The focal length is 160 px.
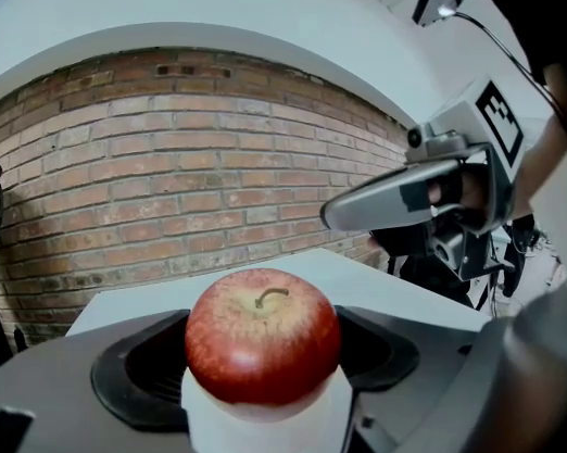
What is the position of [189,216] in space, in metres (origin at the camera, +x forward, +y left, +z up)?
(0.406, 0.257, 0.029)

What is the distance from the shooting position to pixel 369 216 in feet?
0.338

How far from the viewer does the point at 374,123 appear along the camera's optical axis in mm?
779

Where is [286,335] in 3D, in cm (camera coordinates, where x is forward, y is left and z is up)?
(6.5, -0.2, -4.8)

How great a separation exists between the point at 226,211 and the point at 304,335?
17.38 inches

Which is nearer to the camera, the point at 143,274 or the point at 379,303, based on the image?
the point at 379,303

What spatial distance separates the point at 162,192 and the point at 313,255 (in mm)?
520

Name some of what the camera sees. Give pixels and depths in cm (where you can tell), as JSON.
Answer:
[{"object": "apple", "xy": [263, 335], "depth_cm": 6.3}, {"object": "brick wall", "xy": [136, 178], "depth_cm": 31.8}, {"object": "plate", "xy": [260, 443]}]

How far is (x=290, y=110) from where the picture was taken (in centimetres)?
51.6

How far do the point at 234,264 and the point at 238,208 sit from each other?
0.587 feet

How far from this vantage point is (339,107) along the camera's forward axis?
63.0cm

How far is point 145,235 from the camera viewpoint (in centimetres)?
34.7

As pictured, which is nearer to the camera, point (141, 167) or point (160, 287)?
point (141, 167)

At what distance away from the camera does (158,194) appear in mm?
354

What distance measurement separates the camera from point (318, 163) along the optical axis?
2.000 feet

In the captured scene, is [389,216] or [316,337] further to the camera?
[389,216]

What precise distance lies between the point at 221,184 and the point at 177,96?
28.8 cm

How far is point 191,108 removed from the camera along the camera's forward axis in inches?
14.16
